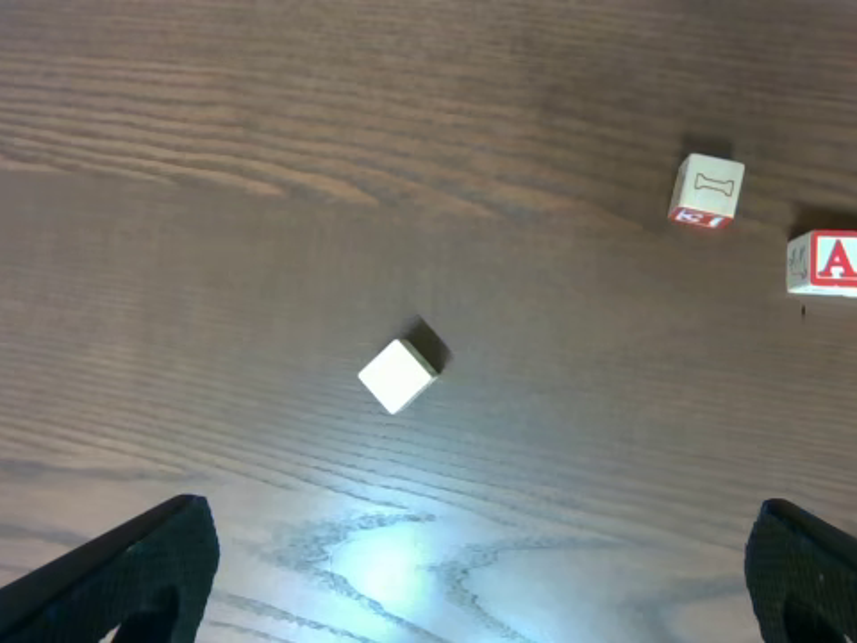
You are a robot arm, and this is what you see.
How far should the jaws open to grab the plain wood block at (397, 374)?
=> 3.3cm
